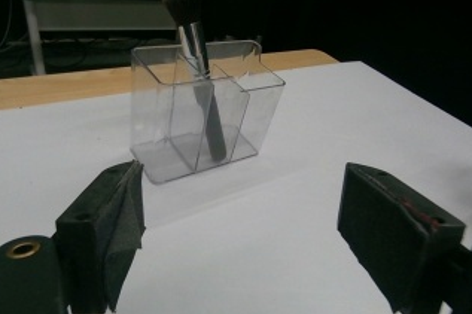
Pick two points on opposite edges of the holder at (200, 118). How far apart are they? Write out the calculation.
Real size ≈ 13.3 cm
Edge pixels: (132, 116), (276, 105)
Apparent size = √((276 − 132)² + (116 − 105)²) = 144 px
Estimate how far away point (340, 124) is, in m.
0.437
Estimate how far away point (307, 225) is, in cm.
29.1
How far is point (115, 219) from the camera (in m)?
0.078
